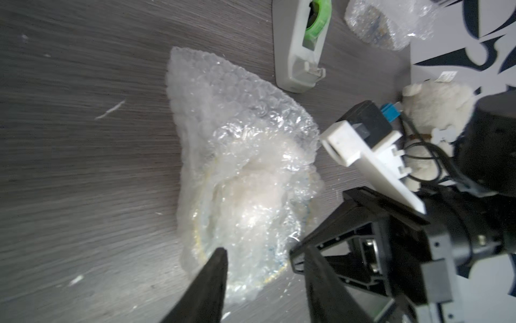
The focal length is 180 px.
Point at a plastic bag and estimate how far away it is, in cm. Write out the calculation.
Location: (251, 183)
Opposite edges: (239, 67), (257, 293)
Apparent size = √((257 − 239)² + (293 − 67)²) = 227 px
Actual size ≈ 15.9 cm
Depth = focal length × actual size / apparent size = 180 × 15.9 / 227 = 12.6 cm
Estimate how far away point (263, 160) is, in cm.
13.1
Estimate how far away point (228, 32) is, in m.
0.194
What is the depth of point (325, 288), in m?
0.067
